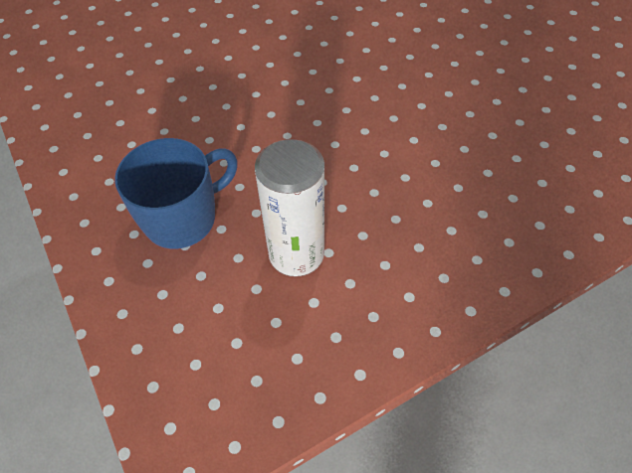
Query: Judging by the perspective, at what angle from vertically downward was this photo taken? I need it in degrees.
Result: 33 degrees
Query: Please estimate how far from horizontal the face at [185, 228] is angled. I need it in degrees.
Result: 86 degrees
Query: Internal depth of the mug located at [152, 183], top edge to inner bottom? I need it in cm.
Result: 7.0 cm
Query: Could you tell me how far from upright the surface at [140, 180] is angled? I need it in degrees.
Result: 4 degrees
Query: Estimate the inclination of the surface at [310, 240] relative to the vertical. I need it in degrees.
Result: 0 degrees
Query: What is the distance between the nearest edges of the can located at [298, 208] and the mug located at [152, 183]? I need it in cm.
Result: 5.8 cm
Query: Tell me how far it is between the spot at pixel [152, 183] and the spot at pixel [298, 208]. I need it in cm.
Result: 19.8 cm
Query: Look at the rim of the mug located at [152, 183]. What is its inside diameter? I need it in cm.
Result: 7.9 cm
